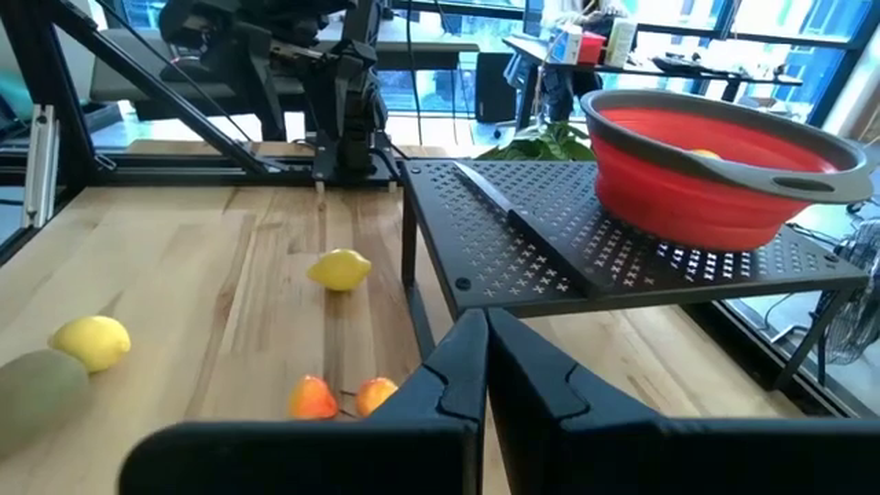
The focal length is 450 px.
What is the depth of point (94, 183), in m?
0.599
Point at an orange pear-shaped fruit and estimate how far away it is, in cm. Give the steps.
Pixel: (310, 400)
Edge pixels: (289, 397), (333, 397)
Span in pixels = 333 - 289 = 44 px
Real span ≈ 3.2 cm
Depth = focal length * real span / span in pixels = 450 * 3.2 / 44 = 32.7 cm
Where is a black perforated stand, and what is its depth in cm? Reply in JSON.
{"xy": [497, 274], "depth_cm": 28.5}
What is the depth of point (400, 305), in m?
0.458
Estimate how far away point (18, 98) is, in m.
2.731
